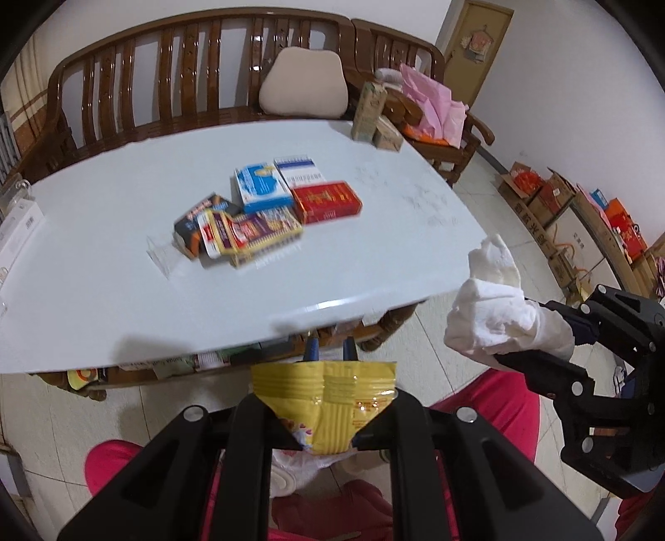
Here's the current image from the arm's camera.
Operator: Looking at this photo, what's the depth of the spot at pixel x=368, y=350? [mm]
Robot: 792
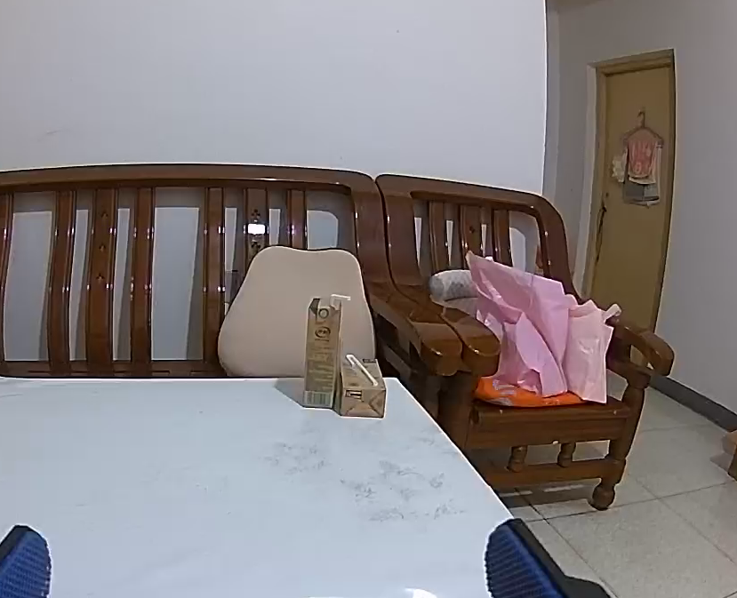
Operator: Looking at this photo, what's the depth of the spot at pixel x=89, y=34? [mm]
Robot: 1432
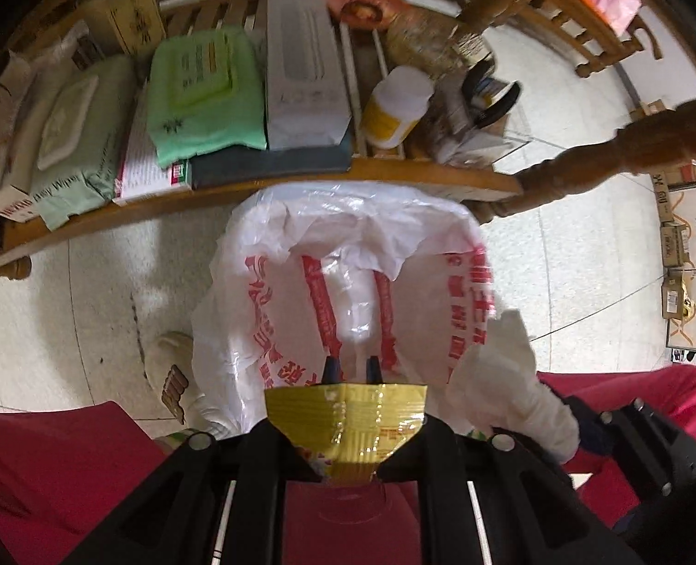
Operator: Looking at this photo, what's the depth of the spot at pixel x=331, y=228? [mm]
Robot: 247
